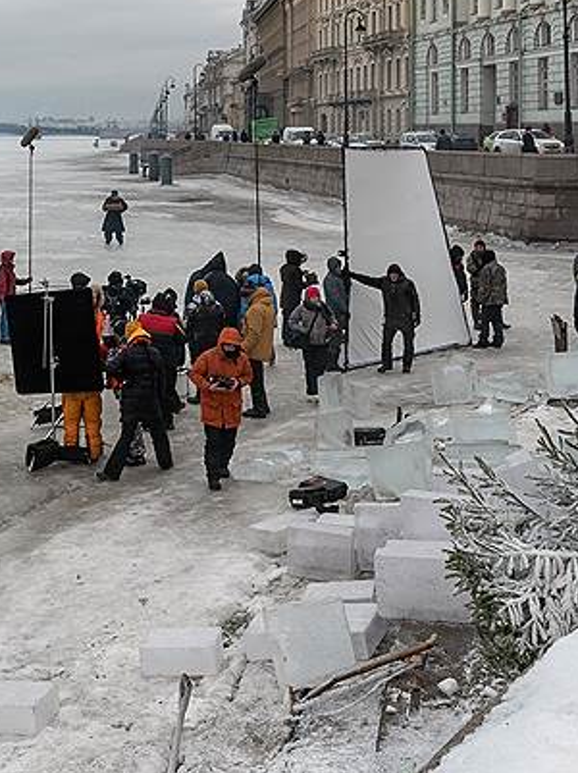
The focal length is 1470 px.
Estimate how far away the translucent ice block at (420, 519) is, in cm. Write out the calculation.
Edges: (397, 534), (449, 534)
True span: about 28.9 cm
Span in pixels = 449 - 397 = 52 px
Depth = focal length * true span / span in pixels = 1470 * 28.9 / 52 = 817.0 cm
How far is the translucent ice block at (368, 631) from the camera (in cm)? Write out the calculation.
Edges: (352, 602), (365, 660)
True span: about 29.4 cm
Span in pixels = sqrt((365 - 352)^2 + (660 - 602)^2) = 59 px
Depth = focal length * true span / span in pixels = 1470 * 29.4 / 59 = 732.5 cm
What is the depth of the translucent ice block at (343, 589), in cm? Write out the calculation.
Edges: (302, 593), (375, 590)
True span: about 38.6 cm
Span in pixels = sqrt((375 - 302)^2 + (593 - 590)^2) = 73 px
Depth = focal length * true span / span in pixels = 1470 * 38.6 / 73 = 777.3 cm
